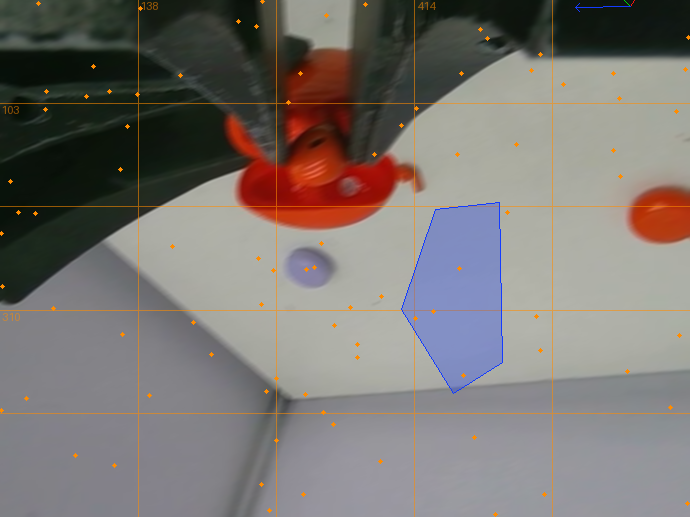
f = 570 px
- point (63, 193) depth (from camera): 0.182 m
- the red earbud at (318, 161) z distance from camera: 0.139 m
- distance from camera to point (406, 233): 0.548 m
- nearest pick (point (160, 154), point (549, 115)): Point (160, 154)
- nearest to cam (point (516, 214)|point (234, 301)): Point (516, 214)
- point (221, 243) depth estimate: 0.639 m
